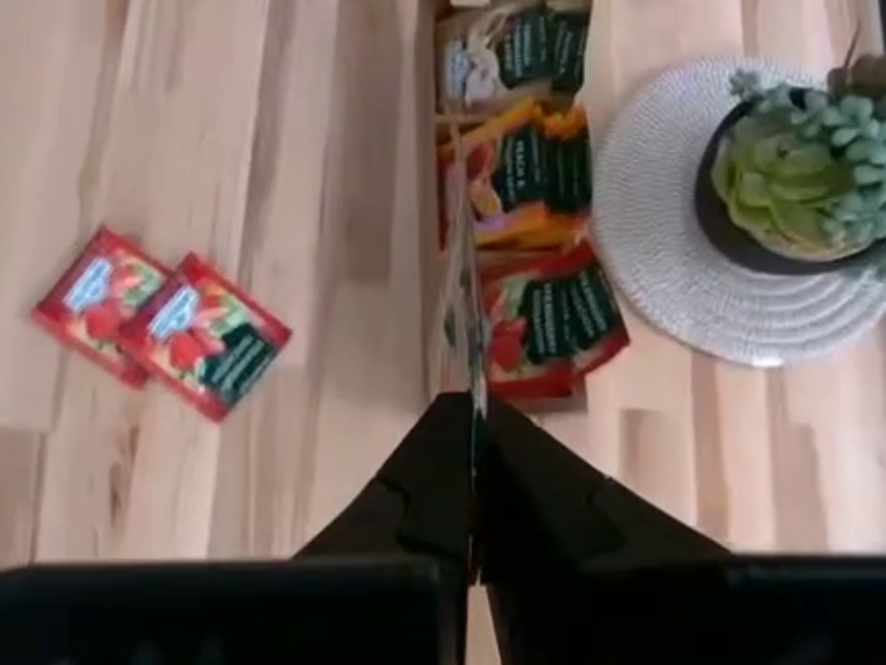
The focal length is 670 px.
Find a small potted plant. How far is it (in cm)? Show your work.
Pixel: (833, 169)
Endpoints: (876, 56), (876, 265)
Size in pixels = 265 - 56 = 209 px
True size ≈ 10.1 cm
Distance = focal length * true size / size in pixels = 670 * 10.1 / 209 = 32.4 cm
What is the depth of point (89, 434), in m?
0.36
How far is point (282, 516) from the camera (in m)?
0.36
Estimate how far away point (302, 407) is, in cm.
37.0
